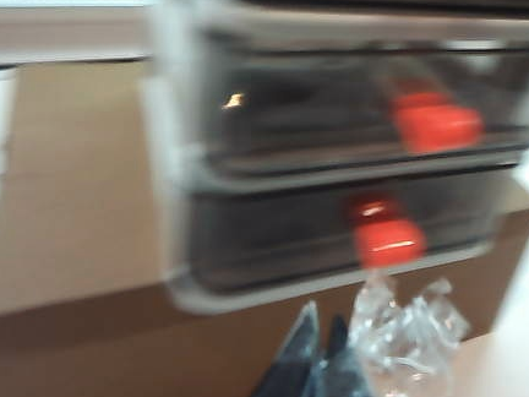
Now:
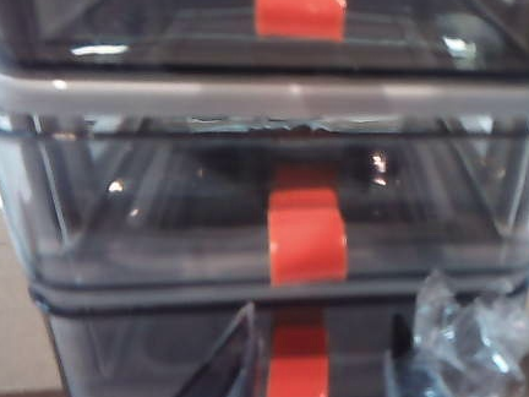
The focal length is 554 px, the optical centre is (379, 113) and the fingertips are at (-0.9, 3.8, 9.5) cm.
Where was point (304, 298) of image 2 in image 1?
[402, 173]
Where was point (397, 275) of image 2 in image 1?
[453, 157]
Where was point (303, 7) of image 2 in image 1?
out of view
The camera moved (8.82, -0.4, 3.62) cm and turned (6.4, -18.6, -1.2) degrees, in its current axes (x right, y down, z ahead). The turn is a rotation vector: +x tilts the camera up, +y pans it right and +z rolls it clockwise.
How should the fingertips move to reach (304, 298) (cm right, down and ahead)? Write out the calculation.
In image 1: (402, 173)
Lens distortion: small
Corrected for the turn = (402, 173) rotated by (-6.4, 18.6, 1.2) degrees = (592, 246)
Shift in x = 592 - 304 = 288 px
Pixels from centre = 592 - 379 = 213 px
Depth = (focal length * move right - pixels from centre * move ahead) / shift = (554 * 8.82 - 213 * 3.62) / 288 = (4886.28 - 771.06) / 288 = 4115.22 / 288 = 14.3 cm
Right of the camera = (x - centre x) * depth / focal length = (304 - 379) * 14.3 / 554 = -1.9 cm
Down from the camera = (y - centre y) * depth / focal length = (298 - 113) * 14.3 / 554 = 4.8 cm
From the fingertips = (right, down, depth) - fingertips = (-1.9, 4.8, 14.3) - (-0.9, 3.8, 9.5) = (-1.0, 1.0, 4.8) cm
If I closed now, would that point be between the fingertips? no
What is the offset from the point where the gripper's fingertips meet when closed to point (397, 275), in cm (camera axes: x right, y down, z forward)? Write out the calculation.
In image 1: (453, 157)
Lens distortion: small
Corrected for the turn = (453, 157) rotated by (-6.4, 18.6, 1.2) degrees = (653, 233)
Shift in x = 653 - 397 = 256 px
Pixels from centre = 653 - 379 = 274 px
Depth = (focal length * move right - pixels from centre * move ahead) / shift = (554 * 8.82 - 274 * 3.62) / 256 = (4886.28 - 991.88) / 256 = 3894.4 / 256 = 15.2 cm
Right of the camera = (x - centre x) * depth / focal length = (397 - 379) * 15.2 / 554 = 0.5 cm
Down from the camera = (y - centre y) * depth / focal length = (275 - 113) * 15.2 / 554 = 4.4 cm
From the fingertips = (right, down, depth) - fingertips = (0.5, 4.4, 15.2) - (-0.9, 3.8, 9.5) = (1.4, 0.6, 5.7) cm
If I closed now, would that point be between the fingertips? no
